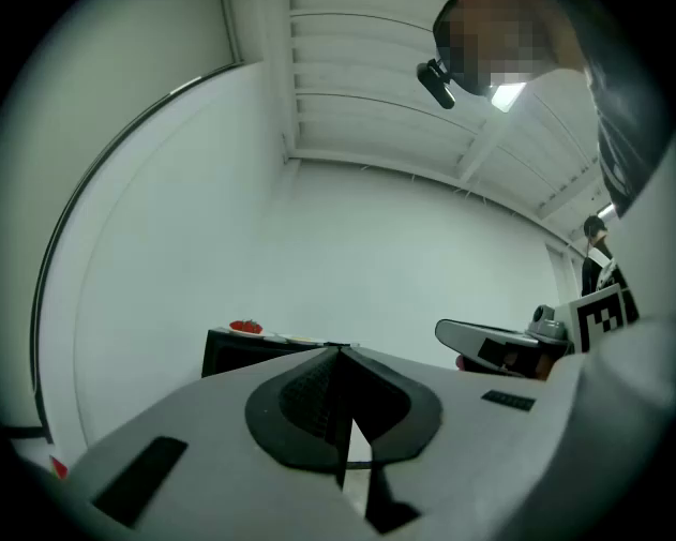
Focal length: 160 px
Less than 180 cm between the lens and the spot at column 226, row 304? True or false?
true

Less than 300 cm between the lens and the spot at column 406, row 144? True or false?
true

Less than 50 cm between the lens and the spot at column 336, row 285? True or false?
false

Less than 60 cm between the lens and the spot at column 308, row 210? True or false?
false

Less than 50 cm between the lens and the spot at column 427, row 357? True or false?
false

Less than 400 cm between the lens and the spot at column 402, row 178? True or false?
true

